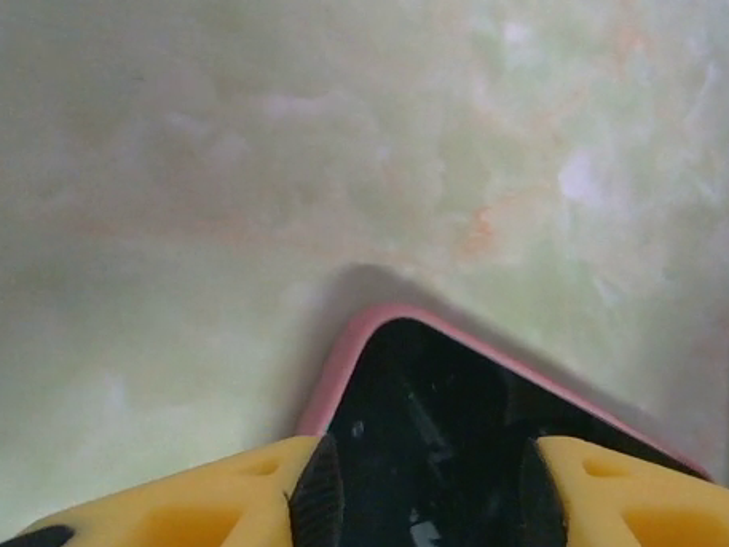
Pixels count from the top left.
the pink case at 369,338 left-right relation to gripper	left
